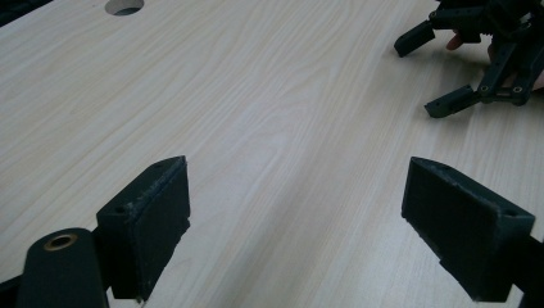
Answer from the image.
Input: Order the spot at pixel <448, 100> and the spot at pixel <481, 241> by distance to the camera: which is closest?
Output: the spot at pixel <481, 241>
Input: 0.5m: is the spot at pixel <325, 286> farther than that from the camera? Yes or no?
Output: no
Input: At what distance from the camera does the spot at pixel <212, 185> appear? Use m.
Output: Looks like 0.233m.
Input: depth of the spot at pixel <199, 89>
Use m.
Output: 0.289m.
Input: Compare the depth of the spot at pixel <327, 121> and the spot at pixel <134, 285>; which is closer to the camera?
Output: That would be the spot at pixel <134, 285>.
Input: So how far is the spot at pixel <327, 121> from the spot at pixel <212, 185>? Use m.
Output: Best guess: 0.126m.
